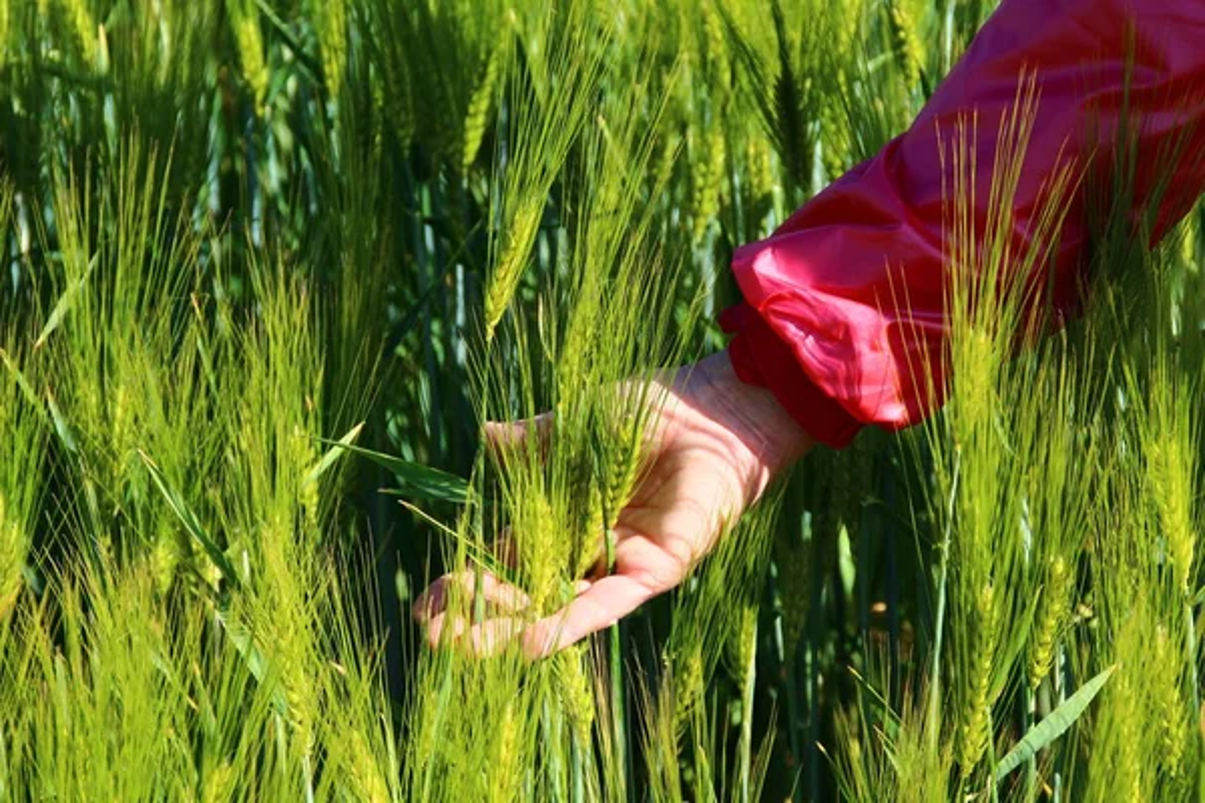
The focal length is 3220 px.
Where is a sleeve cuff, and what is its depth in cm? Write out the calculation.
Location: (784, 378)
Edges: (724, 312), (848, 444)
Size in the image = √((848 - 724)² + (444 - 312)²) = 181 px
Actual size ≈ 8.5 cm
Depth = focal length × actual size / size in the image = 3220 × 8.5 / 181 = 151.2 cm
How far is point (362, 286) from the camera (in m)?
1.581
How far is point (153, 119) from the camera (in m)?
1.696
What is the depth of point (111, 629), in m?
1.248
